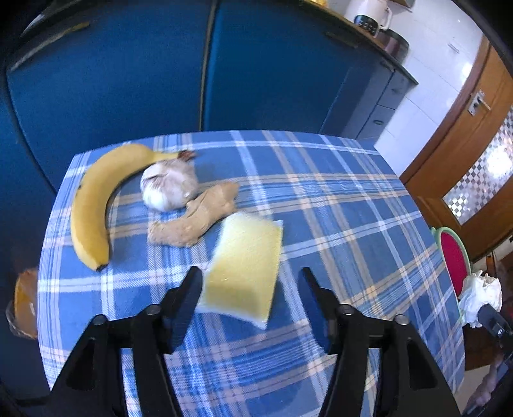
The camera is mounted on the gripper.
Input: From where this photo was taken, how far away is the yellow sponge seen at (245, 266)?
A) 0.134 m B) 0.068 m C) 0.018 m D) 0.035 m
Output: A
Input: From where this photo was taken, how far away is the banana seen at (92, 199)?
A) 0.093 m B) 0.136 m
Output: B
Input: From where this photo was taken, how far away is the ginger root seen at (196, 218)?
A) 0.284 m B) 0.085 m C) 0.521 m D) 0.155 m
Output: D
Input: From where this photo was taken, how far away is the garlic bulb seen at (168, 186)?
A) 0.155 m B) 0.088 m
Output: A
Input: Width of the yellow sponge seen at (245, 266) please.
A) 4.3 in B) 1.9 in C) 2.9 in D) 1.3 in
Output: B
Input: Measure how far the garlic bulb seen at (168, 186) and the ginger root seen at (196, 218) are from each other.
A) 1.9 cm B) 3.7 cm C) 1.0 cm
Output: B
